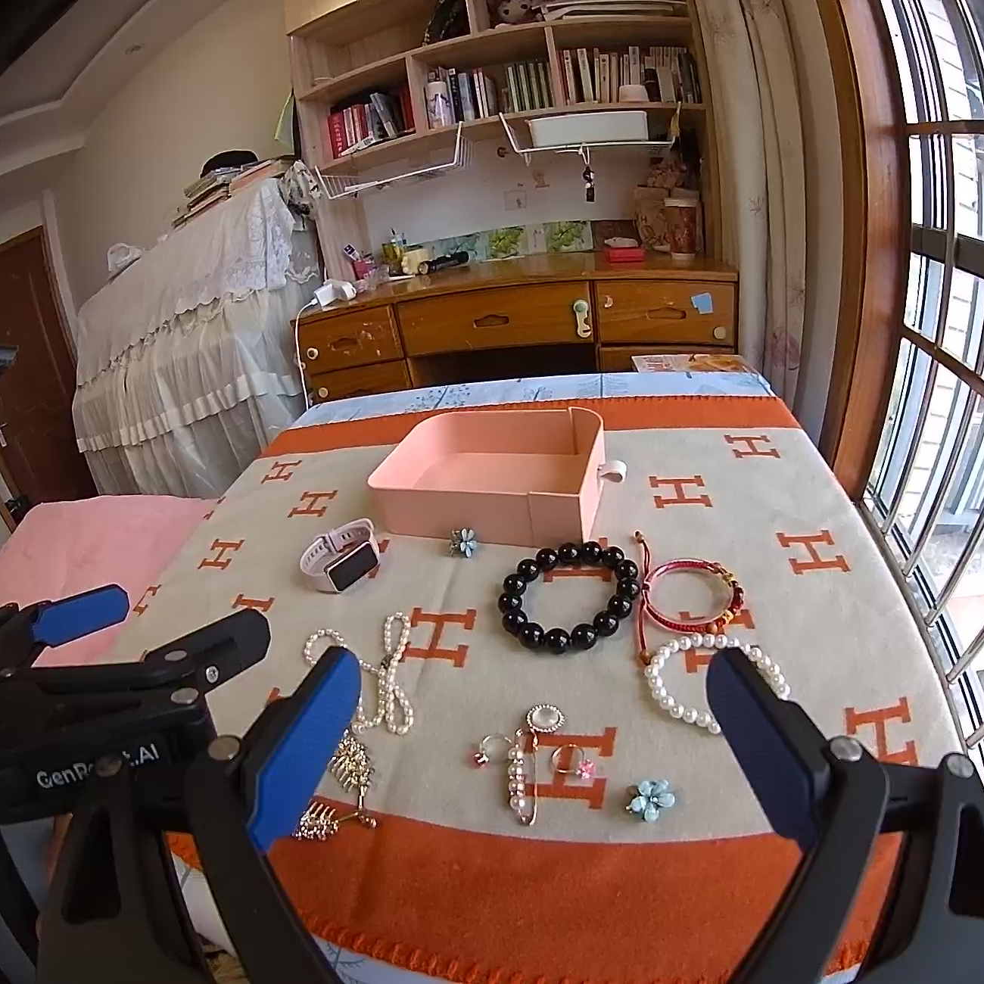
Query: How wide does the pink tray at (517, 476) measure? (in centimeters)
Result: 20.5 cm.
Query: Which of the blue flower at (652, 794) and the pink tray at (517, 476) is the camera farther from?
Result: The pink tray.
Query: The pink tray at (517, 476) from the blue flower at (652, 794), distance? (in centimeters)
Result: 29.2 cm.
